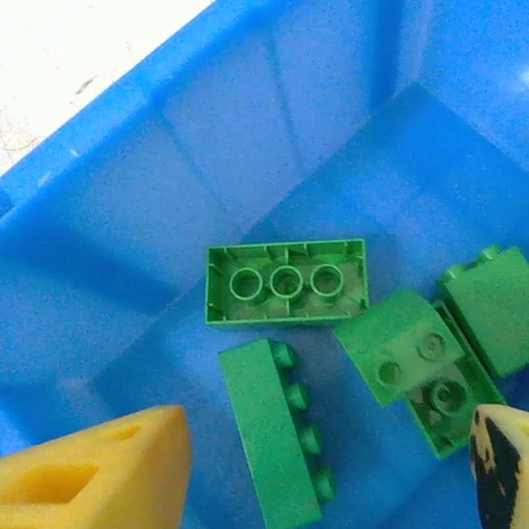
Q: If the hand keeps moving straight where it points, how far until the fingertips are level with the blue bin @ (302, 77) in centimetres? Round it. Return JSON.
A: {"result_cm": 11}
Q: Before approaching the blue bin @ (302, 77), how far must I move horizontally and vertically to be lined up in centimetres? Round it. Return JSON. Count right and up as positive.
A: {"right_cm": -1, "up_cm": 5}
